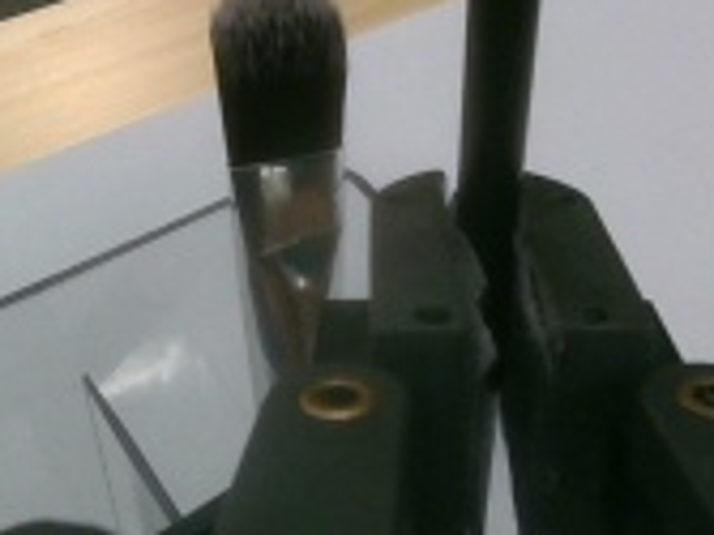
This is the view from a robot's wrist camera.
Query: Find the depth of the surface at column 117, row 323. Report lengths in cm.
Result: Somewhere near 12.8 cm.
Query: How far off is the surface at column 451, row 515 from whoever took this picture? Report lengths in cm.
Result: The camera is 8.2 cm from the surface at column 451, row 515.
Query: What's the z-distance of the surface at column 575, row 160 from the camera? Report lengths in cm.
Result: The camera is 28.9 cm from the surface at column 575, row 160.
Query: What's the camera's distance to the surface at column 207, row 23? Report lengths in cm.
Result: It's about 35.5 cm away.
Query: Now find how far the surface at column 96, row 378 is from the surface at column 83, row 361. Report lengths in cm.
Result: I get 0.4 cm.
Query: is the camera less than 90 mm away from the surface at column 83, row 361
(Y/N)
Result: N
